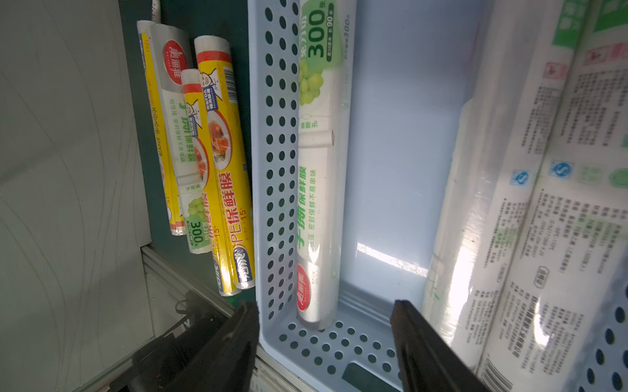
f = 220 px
- the light blue basket at (415,38) L-R distance from jaws: 7.4 cm right.
- the light blue basket at (415,38) along-axis offset from the jaw tips: 15.7 cm.
- Image vertical correction to aim the jaws at the light blue basket at (415,38): Up.
